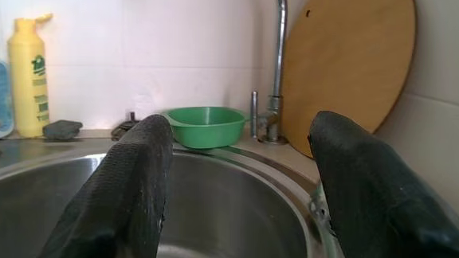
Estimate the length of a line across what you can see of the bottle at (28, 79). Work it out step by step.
True size ≈ 18.7 cm
Edge pixels: (27, 136), (30, 19)
Size in pixels = √((30 − 27)² + (136 − 19)²) = 117 px
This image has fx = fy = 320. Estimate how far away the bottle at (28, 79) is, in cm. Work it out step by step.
Depth = focal length × true size / size in pixels = 320 × 18.7 / 117 = 51.1 cm
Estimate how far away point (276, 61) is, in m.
0.521
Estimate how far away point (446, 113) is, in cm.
31.8
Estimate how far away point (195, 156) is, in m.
0.490
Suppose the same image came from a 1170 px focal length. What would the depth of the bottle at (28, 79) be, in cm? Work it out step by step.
Depth = focal length × true size / size in pixels = 1170 × 18.7 / 117 = 187.0 cm
